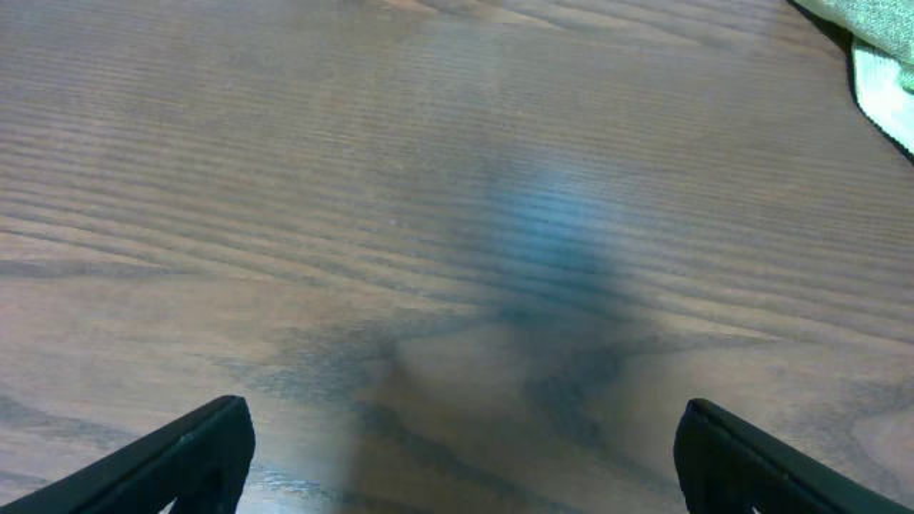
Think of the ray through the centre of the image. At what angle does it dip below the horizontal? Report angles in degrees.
65

